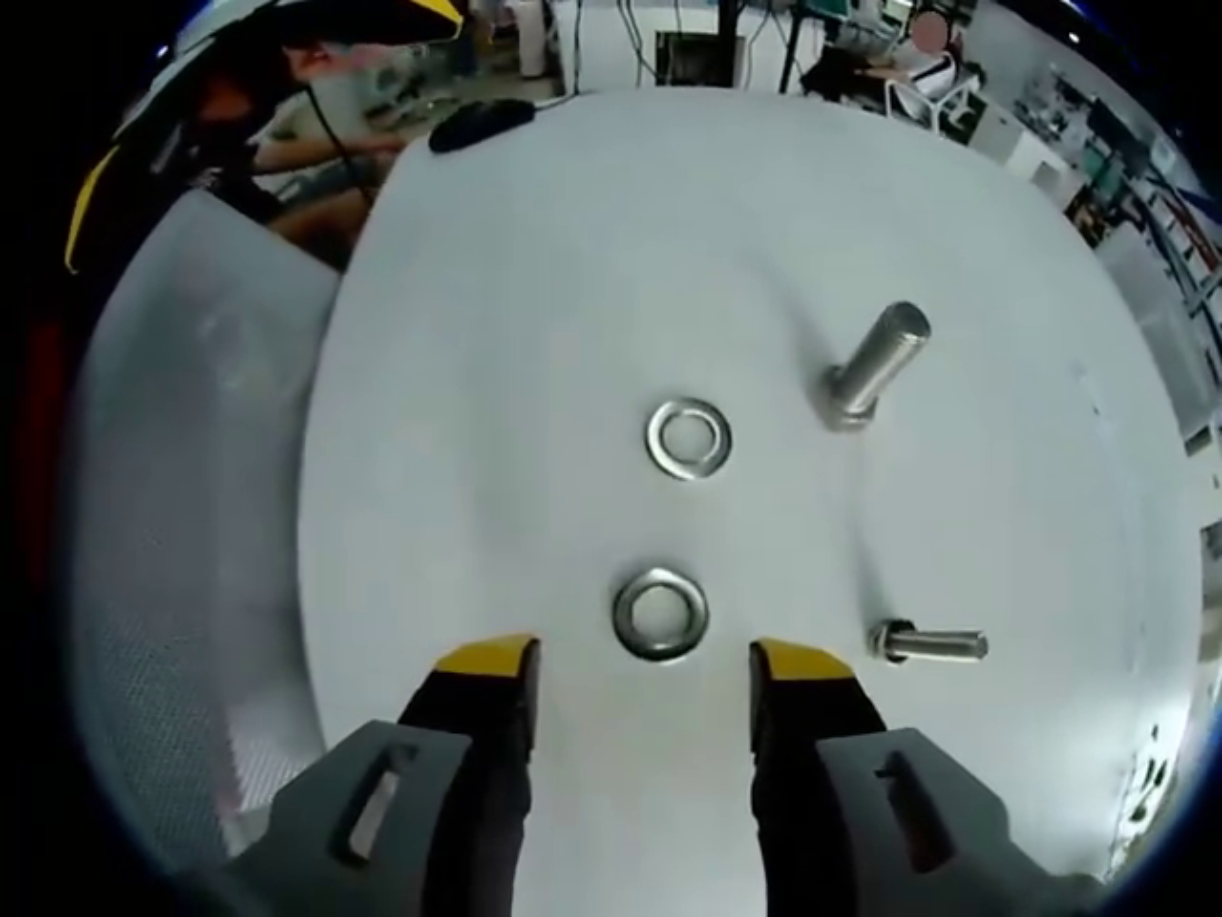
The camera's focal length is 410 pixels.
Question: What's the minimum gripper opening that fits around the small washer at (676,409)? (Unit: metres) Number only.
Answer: 0.036

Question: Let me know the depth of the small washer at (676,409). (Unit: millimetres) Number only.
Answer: 169

